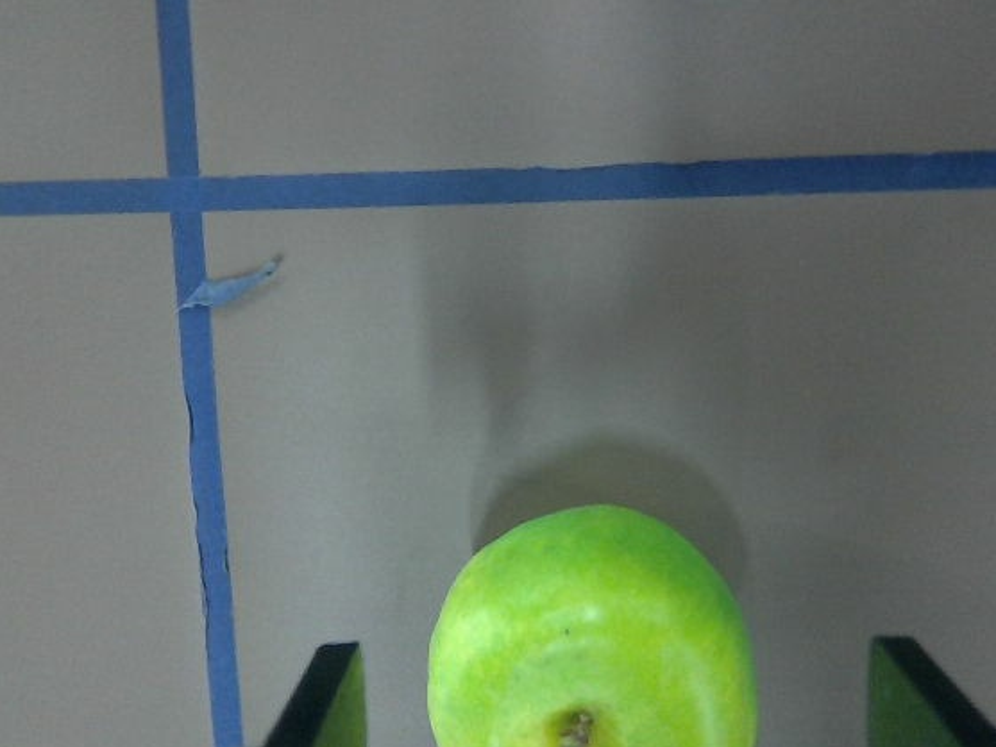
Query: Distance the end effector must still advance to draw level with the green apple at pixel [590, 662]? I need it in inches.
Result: Around 1.0 in to go.
